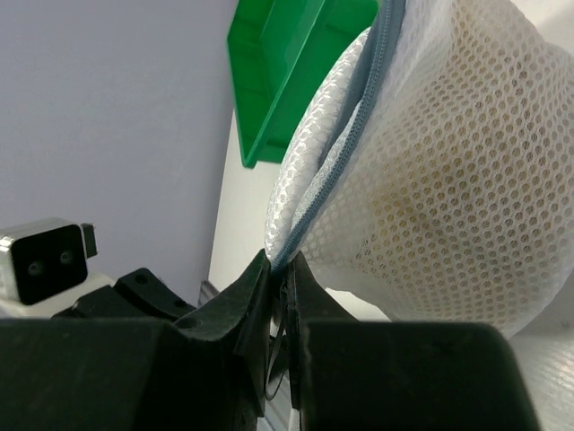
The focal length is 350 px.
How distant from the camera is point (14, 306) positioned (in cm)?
19.4

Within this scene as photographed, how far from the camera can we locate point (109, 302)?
7.71 inches

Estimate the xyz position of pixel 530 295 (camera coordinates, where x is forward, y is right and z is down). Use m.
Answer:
(0.151, 0.102, 0.035)

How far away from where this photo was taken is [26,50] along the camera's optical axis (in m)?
0.656

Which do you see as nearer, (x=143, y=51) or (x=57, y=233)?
(x=57, y=233)

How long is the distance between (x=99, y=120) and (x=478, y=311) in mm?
774

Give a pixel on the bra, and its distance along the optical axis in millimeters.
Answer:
(421, 211), 152 millimeters

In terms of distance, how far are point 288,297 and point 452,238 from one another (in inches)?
3.58

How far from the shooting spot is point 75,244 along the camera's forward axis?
0.717 feet

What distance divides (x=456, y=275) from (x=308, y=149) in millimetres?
85

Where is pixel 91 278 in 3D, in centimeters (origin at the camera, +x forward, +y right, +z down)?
(22.7, -13.1, 4.2)

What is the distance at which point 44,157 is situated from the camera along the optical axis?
676 mm

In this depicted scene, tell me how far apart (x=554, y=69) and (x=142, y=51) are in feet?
2.614

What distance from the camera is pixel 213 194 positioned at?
2.715ft

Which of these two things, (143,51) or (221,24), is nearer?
(143,51)

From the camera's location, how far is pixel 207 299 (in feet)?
2.466

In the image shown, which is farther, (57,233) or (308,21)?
(308,21)

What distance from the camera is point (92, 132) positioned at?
71.1cm
